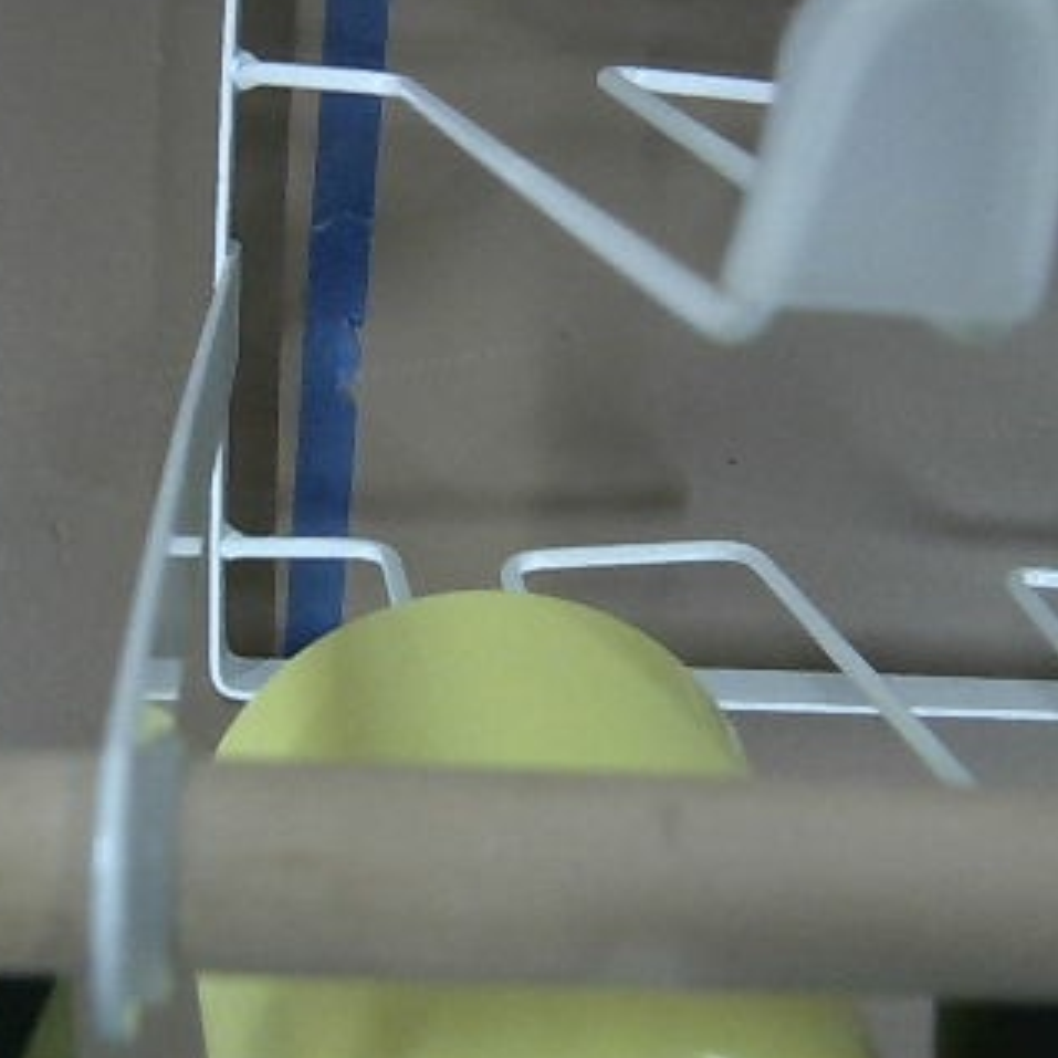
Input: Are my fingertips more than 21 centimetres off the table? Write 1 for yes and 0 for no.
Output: 0
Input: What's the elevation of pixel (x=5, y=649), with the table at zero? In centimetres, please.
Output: Its height is 0.0 centimetres.
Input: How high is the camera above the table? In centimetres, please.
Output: It's 25.4 centimetres up.
